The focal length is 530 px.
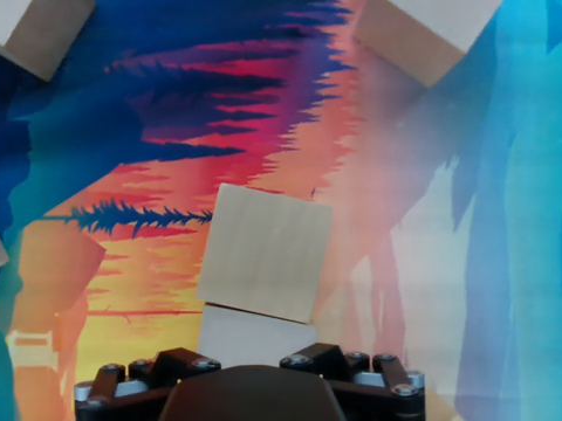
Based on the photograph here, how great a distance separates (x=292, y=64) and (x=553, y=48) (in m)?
0.16

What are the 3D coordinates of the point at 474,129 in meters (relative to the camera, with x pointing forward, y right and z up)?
(0.336, 0.120, 0.050)

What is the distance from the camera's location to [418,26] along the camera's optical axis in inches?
11.12

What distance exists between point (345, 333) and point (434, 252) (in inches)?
2.92

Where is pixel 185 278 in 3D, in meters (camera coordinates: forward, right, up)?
(0.321, -0.059, -0.042)

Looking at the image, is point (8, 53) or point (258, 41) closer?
point (8, 53)

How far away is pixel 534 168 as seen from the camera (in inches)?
13.23

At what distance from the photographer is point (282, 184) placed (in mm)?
328

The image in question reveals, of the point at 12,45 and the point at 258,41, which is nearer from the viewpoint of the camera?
the point at 12,45

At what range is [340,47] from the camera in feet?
1.10

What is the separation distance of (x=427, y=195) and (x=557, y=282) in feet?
0.31

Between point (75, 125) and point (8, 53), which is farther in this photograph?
point (75, 125)

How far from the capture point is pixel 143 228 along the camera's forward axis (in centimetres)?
32.2

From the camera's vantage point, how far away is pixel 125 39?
329 millimetres

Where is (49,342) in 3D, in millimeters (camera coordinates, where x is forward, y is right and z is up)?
(314, -140, -80)

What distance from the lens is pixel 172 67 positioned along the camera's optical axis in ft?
1.08

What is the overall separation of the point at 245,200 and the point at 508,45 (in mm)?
202

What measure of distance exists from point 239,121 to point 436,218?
13.5 cm

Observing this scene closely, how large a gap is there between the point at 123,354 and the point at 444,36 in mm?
254

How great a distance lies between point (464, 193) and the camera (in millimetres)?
333

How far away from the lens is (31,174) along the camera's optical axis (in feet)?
1.05
